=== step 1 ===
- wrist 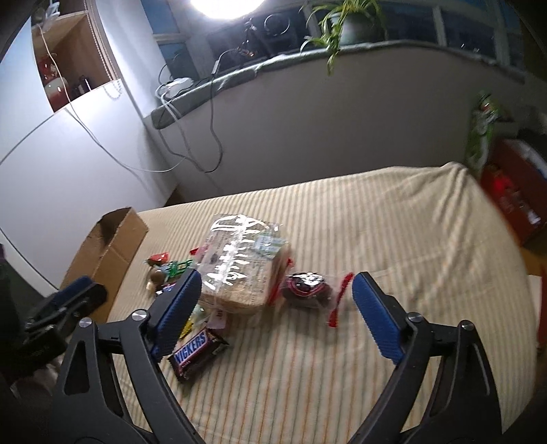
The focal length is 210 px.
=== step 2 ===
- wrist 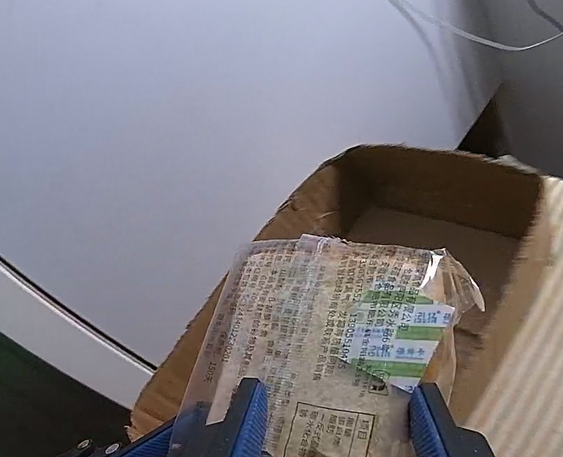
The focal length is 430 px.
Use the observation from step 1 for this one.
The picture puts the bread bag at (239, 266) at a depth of 8 inches.
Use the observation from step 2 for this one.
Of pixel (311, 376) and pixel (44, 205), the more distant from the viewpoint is pixel (44, 205).
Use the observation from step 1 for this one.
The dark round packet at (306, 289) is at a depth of 7 inches.
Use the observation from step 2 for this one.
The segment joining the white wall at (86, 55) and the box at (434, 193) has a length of 11 inches.
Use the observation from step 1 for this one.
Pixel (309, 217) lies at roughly 12 inches from the camera.
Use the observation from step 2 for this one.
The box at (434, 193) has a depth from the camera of 13 inches.
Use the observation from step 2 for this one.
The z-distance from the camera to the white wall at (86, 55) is 10 inches.
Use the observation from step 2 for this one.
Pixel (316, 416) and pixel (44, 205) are 10 inches apart.
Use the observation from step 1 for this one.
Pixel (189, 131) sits 25 inches from the camera.
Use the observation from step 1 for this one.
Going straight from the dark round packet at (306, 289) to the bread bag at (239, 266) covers 3 inches.
